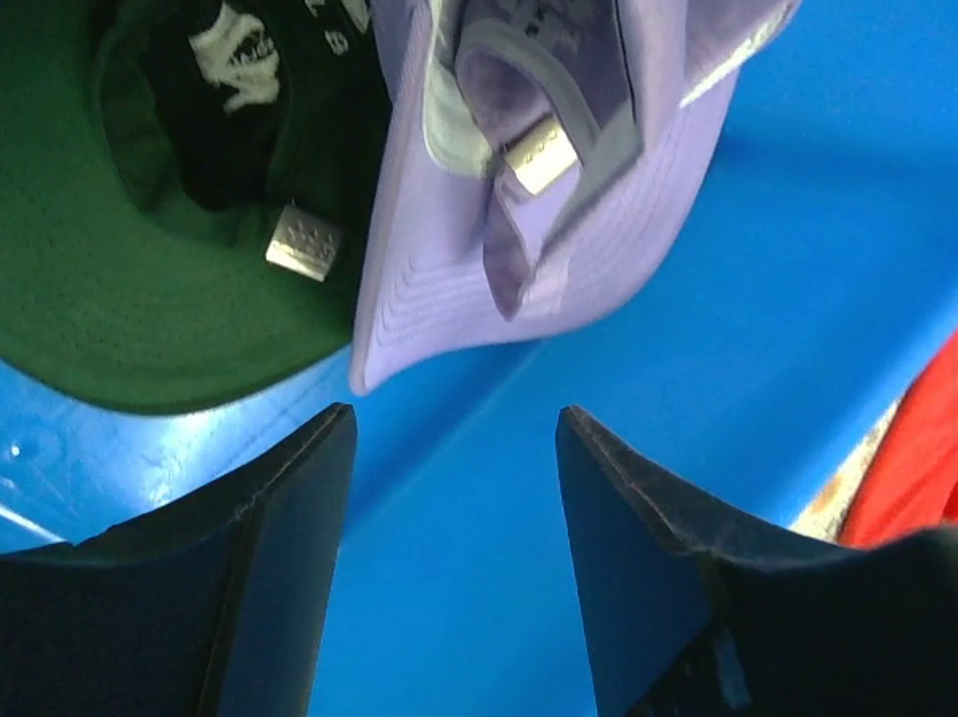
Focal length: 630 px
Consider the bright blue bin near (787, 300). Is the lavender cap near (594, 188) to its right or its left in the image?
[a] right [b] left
b
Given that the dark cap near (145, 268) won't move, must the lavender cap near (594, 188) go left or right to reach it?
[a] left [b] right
a
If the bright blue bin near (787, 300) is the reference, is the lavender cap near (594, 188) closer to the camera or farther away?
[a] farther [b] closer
b
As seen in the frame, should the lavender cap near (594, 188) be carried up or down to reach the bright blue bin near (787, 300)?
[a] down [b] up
a
